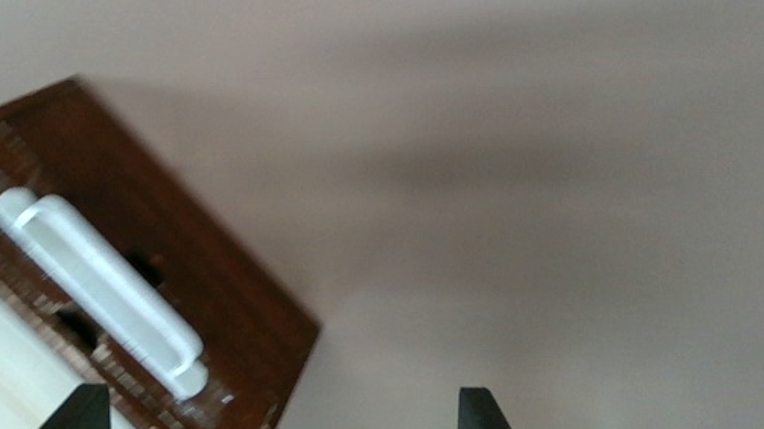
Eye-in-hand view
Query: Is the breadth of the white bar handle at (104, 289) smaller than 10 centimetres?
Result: Yes
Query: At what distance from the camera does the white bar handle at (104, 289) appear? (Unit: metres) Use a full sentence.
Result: Along the camera's viewing axis, the white bar handle at (104, 289) is 0.438 metres out.
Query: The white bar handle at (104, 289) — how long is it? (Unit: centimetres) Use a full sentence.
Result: The true length of the white bar handle at (104, 289), not its pixel size, is 20.8 centimetres.
